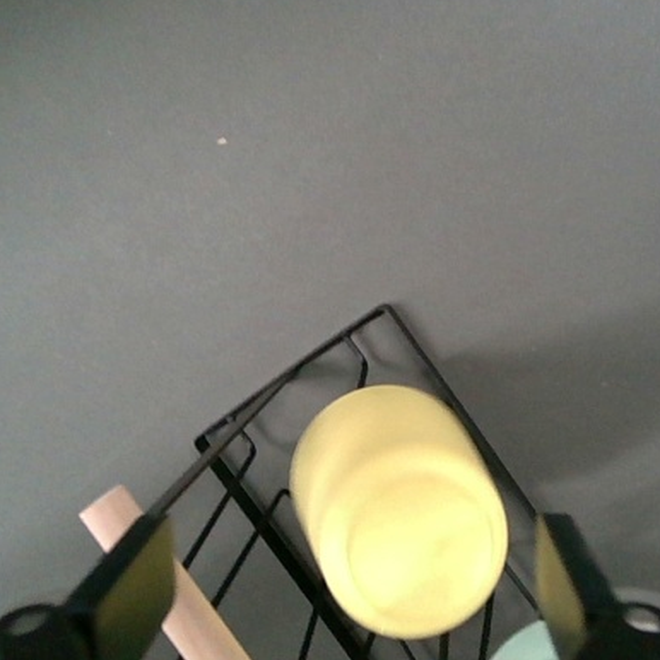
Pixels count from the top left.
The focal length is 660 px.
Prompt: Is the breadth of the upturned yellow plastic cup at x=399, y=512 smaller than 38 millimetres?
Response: No

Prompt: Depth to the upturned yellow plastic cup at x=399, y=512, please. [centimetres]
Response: 19.5

